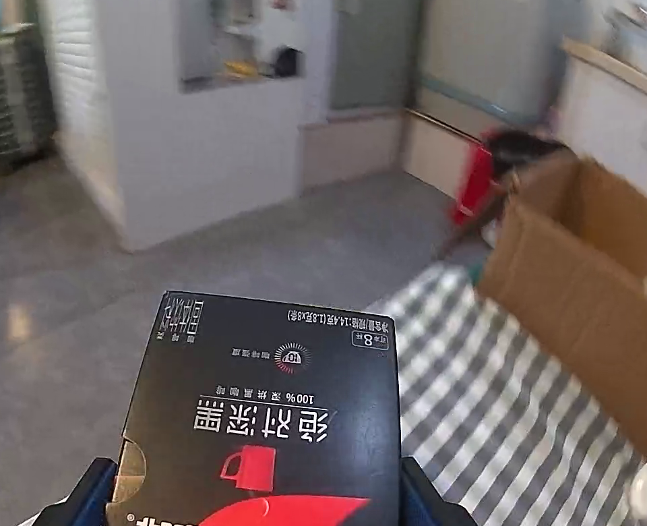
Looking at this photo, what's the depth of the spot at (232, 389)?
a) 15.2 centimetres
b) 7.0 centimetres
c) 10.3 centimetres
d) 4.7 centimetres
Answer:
c
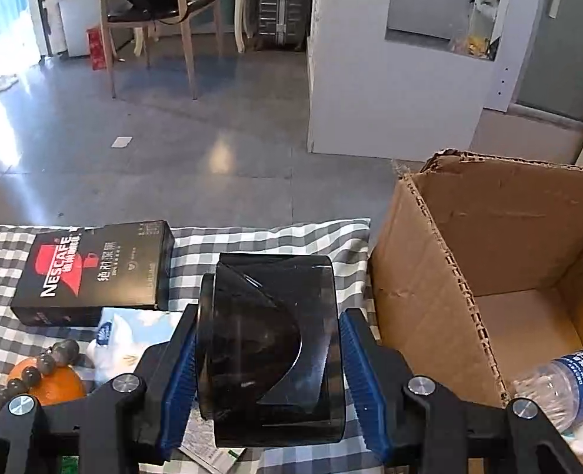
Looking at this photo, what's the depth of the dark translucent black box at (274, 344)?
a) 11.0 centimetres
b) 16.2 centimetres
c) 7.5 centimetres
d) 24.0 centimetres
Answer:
a
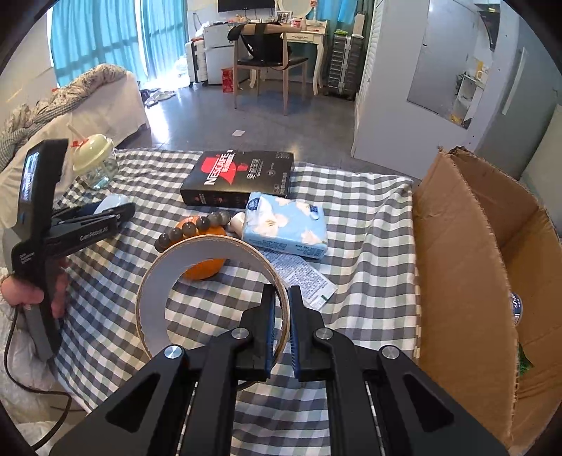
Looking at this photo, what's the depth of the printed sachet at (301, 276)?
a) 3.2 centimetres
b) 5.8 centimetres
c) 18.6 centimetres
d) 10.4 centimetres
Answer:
c
